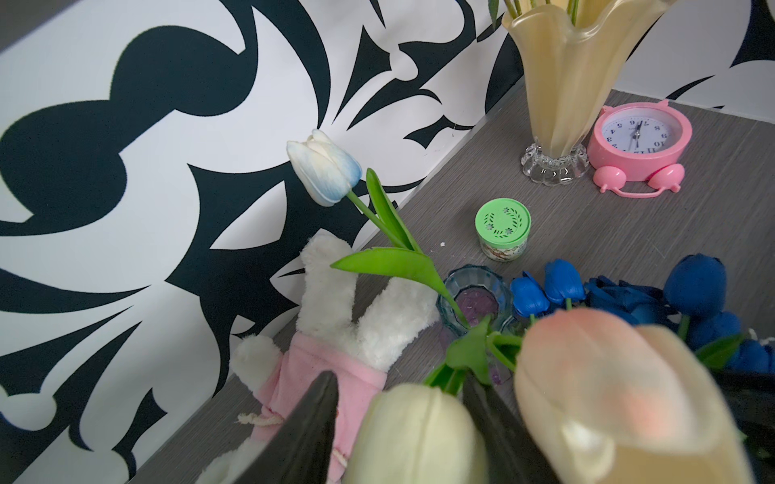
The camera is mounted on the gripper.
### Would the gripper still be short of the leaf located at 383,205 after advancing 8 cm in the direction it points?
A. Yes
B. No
A

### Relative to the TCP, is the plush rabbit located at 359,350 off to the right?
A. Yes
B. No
B

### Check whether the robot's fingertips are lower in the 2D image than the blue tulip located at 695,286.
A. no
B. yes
B

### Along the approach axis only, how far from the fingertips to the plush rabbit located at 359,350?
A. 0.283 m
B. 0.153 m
B

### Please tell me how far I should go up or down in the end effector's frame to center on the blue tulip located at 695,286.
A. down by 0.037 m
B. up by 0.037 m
A

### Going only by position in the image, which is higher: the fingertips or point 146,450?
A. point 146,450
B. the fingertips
B

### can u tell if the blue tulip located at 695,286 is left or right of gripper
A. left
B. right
B

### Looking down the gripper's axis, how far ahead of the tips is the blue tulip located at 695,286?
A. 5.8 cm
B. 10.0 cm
B

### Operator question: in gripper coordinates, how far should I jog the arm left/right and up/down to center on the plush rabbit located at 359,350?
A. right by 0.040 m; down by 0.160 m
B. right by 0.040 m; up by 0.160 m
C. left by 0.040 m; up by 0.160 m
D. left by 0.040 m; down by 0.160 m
D

